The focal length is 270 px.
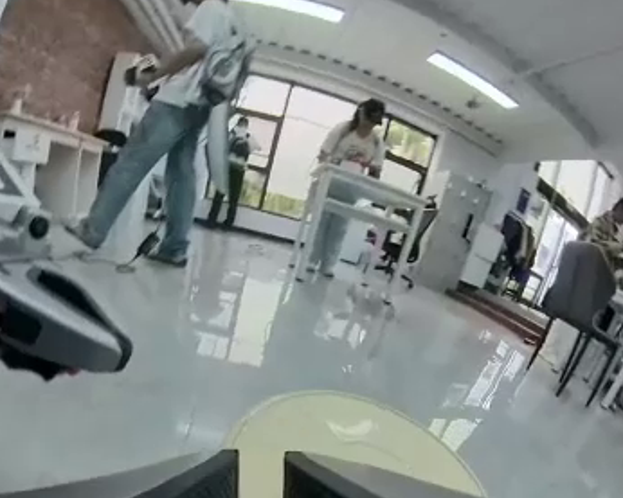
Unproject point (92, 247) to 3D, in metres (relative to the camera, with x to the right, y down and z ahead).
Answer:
(-1.243, -0.079, 1.297)

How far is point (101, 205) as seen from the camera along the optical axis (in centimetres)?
125.5

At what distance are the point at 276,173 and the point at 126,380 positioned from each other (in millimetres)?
4345

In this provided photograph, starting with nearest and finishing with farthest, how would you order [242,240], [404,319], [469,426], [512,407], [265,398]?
[265,398]
[469,426]
[512,407]
[404,319]
[242,240]

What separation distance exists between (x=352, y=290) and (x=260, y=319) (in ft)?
4.087

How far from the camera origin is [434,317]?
84.72 inches

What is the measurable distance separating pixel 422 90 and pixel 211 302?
4.608 meters

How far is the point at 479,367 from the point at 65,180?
314.6 centimetres

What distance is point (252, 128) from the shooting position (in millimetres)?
4328

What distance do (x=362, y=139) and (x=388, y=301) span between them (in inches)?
51.08

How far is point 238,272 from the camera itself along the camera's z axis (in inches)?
66.66

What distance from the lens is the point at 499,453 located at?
54.6cm

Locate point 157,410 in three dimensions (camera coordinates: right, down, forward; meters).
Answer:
(-0.284, 0.290, 0.389)

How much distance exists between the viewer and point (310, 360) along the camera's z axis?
791mm

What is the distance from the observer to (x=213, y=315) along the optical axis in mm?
918

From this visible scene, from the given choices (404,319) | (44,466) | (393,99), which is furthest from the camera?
(393,99)

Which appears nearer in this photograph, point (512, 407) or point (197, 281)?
point (512, 407)

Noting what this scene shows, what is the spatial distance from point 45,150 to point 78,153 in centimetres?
52.1

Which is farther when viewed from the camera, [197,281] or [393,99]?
[393,99]

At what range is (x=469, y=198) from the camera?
4.327 metres

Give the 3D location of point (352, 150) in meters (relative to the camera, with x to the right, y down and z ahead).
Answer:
(0.331, -0.799, 2.257)

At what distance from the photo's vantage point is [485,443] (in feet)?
1.921

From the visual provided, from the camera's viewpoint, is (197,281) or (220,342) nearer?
(220,342)
